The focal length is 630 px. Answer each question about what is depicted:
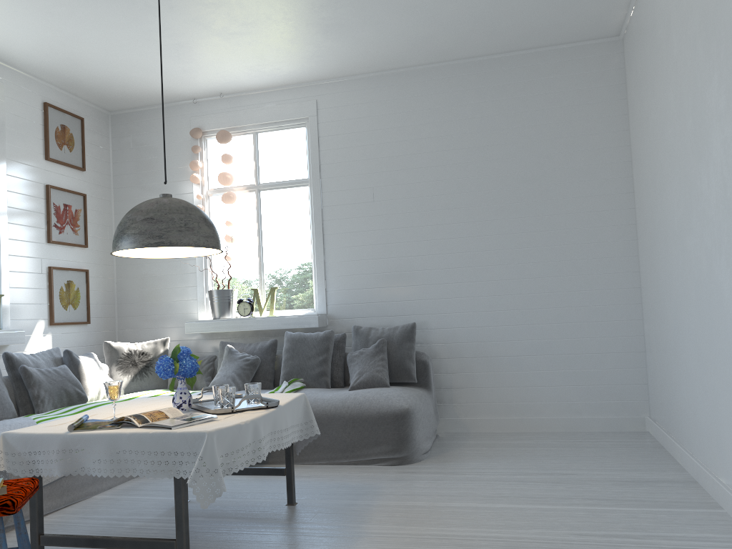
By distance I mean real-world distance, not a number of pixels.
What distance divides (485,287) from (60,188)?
14.4ft

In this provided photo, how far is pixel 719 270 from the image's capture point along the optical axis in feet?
11.3

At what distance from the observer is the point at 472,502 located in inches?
154

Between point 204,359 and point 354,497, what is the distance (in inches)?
113

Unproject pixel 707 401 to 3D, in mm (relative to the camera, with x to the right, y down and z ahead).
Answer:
(2067, 699, 3837)

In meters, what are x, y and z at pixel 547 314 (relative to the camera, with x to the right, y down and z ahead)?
(1.73, 0.28, 6.06)

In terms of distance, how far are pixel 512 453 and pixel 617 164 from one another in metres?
2.87

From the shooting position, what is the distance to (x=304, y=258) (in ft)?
22.2

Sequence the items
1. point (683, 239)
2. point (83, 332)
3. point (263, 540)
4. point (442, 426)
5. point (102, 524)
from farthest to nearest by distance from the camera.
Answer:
1. point (83, 332)
2. point (442, 426)
3. point (683, 239)
4. point (102, 524)
5. point (263, 540)

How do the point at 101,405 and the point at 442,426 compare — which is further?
the point at 442,426

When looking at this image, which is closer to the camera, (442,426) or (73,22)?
(73,22)

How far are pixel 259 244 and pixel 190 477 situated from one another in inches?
175

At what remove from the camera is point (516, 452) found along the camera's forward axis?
518 cm

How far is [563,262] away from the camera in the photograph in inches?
238

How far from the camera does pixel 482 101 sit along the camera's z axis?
20.6ft

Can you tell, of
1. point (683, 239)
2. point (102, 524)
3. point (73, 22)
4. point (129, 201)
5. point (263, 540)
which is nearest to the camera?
point (263, 540)

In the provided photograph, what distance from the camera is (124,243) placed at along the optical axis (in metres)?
3.29

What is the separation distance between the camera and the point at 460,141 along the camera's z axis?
632 cm

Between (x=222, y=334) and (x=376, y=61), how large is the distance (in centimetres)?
327

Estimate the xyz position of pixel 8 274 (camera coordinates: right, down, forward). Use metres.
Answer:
(-3.24, -0.10, 5.74)

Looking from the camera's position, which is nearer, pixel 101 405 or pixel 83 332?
pixel 101 405

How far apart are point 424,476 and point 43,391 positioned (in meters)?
3.15

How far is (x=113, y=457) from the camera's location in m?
2.82
